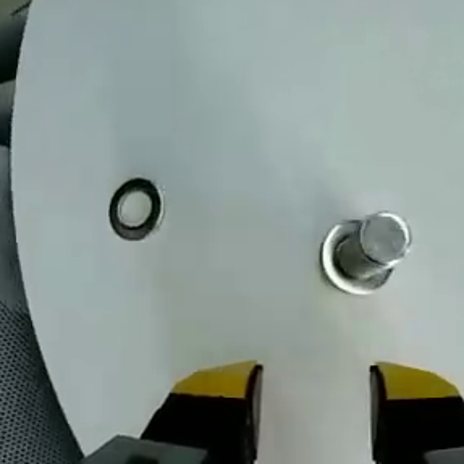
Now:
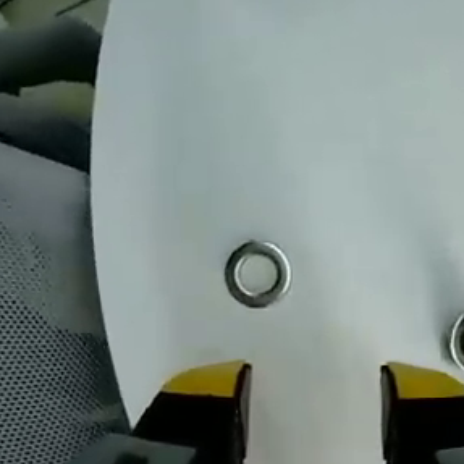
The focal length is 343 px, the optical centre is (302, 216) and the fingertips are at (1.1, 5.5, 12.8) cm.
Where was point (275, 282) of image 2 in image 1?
[149, 215]
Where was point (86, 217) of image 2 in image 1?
[7, 190]
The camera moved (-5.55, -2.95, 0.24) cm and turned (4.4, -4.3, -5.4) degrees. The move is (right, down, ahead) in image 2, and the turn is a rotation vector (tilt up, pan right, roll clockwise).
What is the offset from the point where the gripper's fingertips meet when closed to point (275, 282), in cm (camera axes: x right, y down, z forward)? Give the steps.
Match in image 1: (149, 215)
Lens distortion: too large to triangulate
Depth by eye ≈ 18.3 cm
Right of the camera = (x − centre x) × depth / focal length = (275 − 302) × 18.3 / 343 = -1.4 cm
Down from the camera = (y − centre y) × depth / focal length = (282 − 216) × 18.3 / 343 = 3.5 cm
Offset = (right, down, depth) − fingertips = (-1.4, 3.5, 18.3) − (1.1, 5.5, 12.8) = (-2.5, -2.0, 5.5) cm
Would the fingertips close on that exact spot? no
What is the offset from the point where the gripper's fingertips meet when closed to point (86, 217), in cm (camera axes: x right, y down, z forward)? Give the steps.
Match in image 1: (7, 190)
Lens distortion: too large to triangulate
Depth by eye ≈ 20.4 cm
Right of the camera ≈ -15.0 cm
Down from the camera ≈ 0.1 cm
Offset = (right, down, depth) − fingertips = (-15.0, 0.1, 20.4) − (1.1, 5.5, 12.8) = (-16.1, -5.4, 7.6) cm
Would the fingertips close on that exact spot? no
